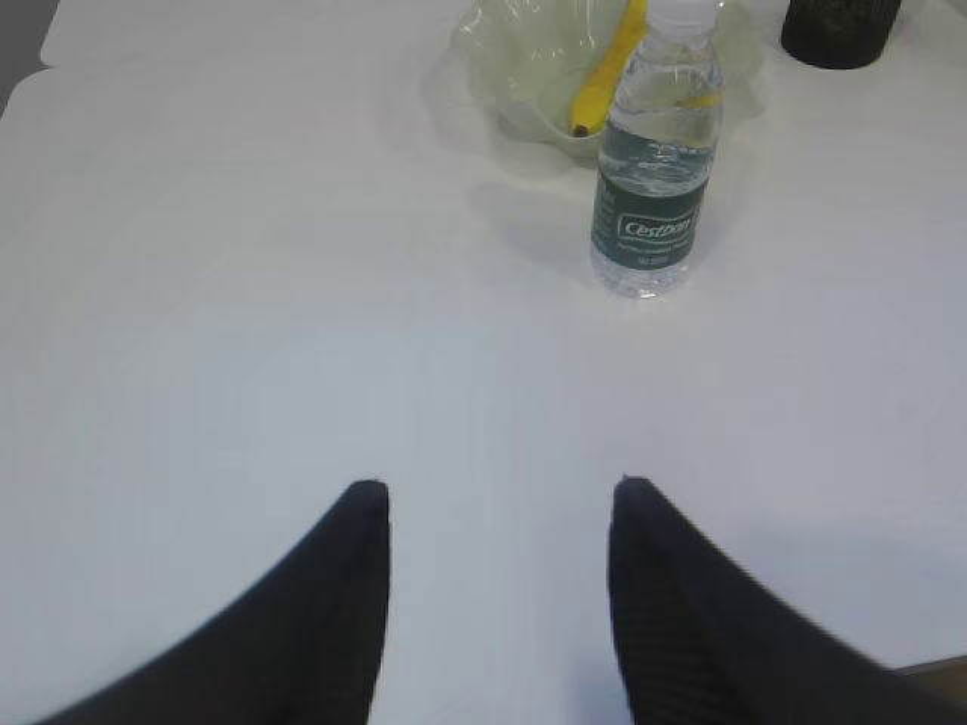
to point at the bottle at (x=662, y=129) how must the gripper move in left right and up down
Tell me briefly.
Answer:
Approximately 8.1 centimeters to the right and 3.8 centimeters up.
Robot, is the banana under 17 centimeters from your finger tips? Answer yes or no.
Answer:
no
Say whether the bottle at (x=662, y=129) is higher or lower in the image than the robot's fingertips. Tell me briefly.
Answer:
The bottle at (x=662, y=129) is higher in the image.
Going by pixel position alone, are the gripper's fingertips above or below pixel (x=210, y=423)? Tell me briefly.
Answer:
The gripper's fingertips appear below pixel (x=210, y=423) in the picture.
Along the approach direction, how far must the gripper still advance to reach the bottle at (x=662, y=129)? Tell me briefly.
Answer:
Approximately 27.0 centimeters.
